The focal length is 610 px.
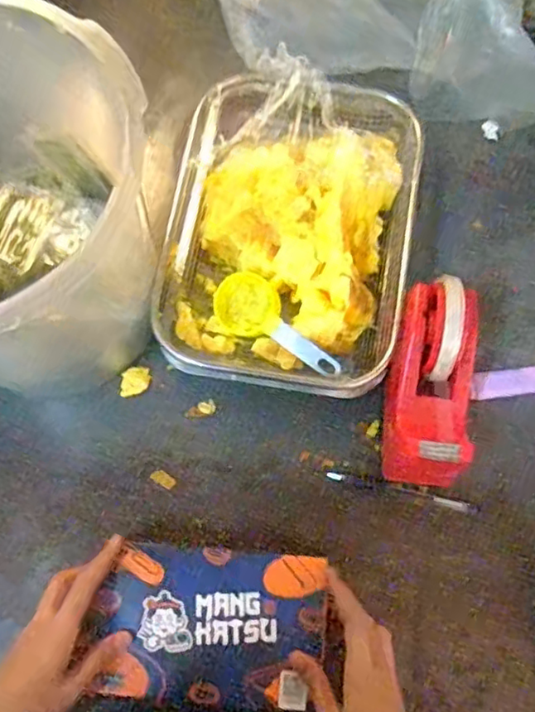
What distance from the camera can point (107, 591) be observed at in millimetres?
456

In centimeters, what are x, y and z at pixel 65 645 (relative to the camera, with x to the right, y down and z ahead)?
(-14.3, 20.5, 42.7)

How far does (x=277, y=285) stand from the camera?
571 millimetres

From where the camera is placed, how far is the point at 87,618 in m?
0.446

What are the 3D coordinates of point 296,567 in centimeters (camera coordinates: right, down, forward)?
(2.3, 16.5, 47.0)

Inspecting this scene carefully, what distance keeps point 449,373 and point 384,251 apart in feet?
0.495

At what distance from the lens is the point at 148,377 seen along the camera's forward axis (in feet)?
1.882

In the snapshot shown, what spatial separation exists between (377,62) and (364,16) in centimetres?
4.9

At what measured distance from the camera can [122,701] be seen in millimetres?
436

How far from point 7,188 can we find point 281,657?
1.538 feet

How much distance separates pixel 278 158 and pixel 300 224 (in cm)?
6.0

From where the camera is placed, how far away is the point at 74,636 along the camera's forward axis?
1.413ft

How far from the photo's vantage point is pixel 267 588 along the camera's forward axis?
46.6 centimetres

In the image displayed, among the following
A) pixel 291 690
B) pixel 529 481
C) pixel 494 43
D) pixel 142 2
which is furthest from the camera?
pixel 142 2

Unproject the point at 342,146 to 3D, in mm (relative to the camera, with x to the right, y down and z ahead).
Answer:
(69, -190, 572)

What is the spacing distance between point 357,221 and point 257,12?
23.6 cm

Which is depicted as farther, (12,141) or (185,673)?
(12,141)

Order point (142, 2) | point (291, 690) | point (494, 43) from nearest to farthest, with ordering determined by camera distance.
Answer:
point (291, 690) < point (494, 43) < point (142, 2)

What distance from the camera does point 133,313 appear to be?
56.8cm

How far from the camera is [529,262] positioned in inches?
24.01

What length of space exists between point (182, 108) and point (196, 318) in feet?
0.804

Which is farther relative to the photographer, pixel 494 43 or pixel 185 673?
pixel 494 43

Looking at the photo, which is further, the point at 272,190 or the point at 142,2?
the point at 142,2
